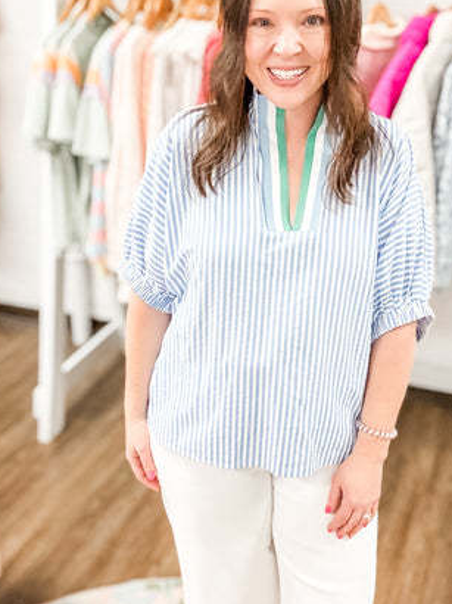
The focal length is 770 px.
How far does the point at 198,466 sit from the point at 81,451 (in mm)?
1417

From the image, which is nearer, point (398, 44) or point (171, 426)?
point (171, 426)

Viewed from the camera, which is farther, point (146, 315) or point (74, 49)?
point (74, 49)

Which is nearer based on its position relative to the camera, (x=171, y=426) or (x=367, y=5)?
(x=171, y=426)

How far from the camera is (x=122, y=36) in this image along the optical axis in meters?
1.98

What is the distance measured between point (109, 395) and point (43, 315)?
481 millimetres

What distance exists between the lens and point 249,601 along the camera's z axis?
115cm

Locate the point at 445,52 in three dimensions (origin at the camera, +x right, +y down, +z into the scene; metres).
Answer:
(0.50, -0.57, 1.75)

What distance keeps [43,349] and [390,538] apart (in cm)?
116

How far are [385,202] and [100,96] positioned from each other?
122 centimetres

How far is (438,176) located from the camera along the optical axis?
1809mm

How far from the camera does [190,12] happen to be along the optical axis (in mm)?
2010

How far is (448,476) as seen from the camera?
2242 millimetres

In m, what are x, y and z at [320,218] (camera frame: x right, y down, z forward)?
(0.11, -0.10, 0.94)

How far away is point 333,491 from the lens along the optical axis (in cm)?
103

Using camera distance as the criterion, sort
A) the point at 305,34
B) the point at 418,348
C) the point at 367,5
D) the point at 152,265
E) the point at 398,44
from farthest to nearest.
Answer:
the point at 418,348 → the point at 367,5 → the point at 398,44 → the point at 152,265 → the point at 305,34

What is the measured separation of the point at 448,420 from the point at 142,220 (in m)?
1.78

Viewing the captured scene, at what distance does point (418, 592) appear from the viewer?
1.82 meters

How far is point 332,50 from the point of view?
2.98 ft

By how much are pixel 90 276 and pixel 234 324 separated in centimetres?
211

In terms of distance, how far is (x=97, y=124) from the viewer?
6.54 ft

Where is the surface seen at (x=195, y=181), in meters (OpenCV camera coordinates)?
(-0.04, -0.15, 0.97)

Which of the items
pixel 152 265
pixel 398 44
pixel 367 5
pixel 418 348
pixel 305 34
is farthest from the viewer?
pixel 418 348
